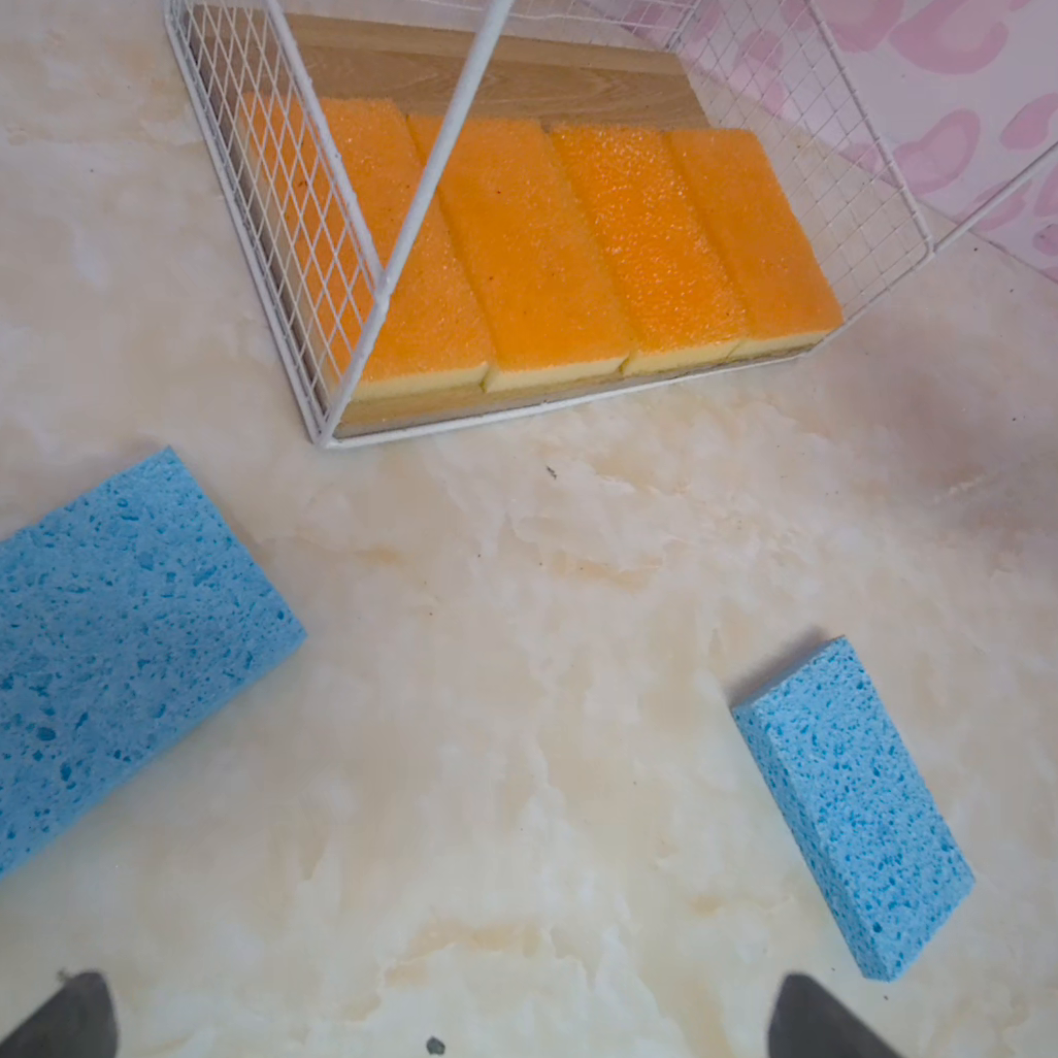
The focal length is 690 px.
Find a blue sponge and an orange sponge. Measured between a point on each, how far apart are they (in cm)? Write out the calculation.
Blue sponge: pixel (19, 681), depth ≈ 19.7 cm
Orange sponge: pixel (761, 242), depth ≈ 35.8 cm
Gap in the image plane ≈ 34.9 cm
Depth gap = 35.8 − 19.7 = 16.1 cm
Distance = √(gap in the image plane² + depth gap²) = √(34.9² + 16.1²) = 38.4 cm
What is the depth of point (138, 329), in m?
0.256
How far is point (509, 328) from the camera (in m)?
0.280
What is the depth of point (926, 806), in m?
0.318
